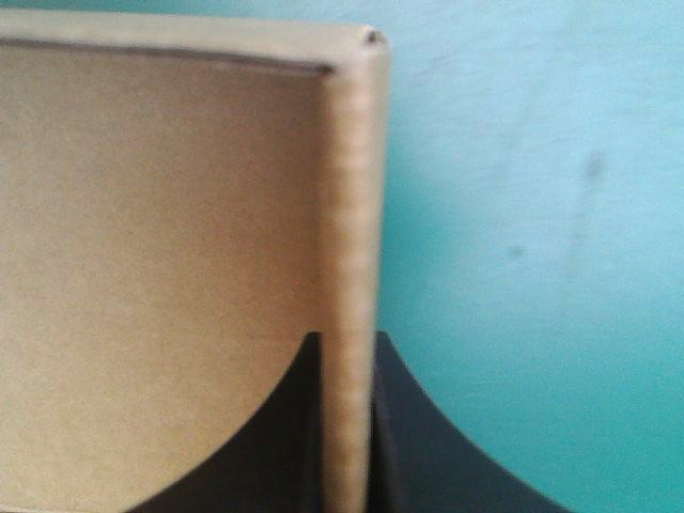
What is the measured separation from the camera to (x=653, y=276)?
19.5 cm

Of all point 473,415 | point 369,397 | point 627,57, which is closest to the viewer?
point 369,397

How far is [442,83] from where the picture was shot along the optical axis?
18.3 centimetres

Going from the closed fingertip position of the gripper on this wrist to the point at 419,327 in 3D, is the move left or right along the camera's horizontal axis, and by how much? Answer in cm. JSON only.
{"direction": "right", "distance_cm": 2.9}

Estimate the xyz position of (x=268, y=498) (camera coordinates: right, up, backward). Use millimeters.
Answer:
(-8, -31, -61)

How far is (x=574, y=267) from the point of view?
0.20 meters

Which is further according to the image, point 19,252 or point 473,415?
point 473,415

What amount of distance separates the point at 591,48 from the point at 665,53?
24mm

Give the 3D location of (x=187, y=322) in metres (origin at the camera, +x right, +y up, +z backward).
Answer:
(-0.053, -0.032, -0.184)

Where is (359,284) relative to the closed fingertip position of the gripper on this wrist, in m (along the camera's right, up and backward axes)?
(0.006, 0.012, -0.073)

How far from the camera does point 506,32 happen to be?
0.581 ft

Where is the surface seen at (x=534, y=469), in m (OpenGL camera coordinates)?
(0.079, -0.097, -0.218)

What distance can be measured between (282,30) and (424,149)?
63mm

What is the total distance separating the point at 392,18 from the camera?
0.18m

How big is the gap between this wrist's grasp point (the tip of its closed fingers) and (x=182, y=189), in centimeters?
8.3

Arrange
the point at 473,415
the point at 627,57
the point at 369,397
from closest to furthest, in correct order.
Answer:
the point at 369,397
the point at 627,57
the point at 473,415

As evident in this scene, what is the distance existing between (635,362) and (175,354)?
17.2 cm

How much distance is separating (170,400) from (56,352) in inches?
1.77

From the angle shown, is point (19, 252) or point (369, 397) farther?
point (19, 252)

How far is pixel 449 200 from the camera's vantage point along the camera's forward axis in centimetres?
19.3

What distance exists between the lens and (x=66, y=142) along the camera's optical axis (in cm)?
16.8

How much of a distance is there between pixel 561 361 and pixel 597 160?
0.08 metres

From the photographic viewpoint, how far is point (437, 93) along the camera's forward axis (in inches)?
7.24

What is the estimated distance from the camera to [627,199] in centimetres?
18.8

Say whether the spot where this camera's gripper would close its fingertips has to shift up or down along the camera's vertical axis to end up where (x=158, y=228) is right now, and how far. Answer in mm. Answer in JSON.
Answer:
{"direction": "up", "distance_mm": 33}

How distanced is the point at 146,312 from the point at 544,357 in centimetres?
14.9
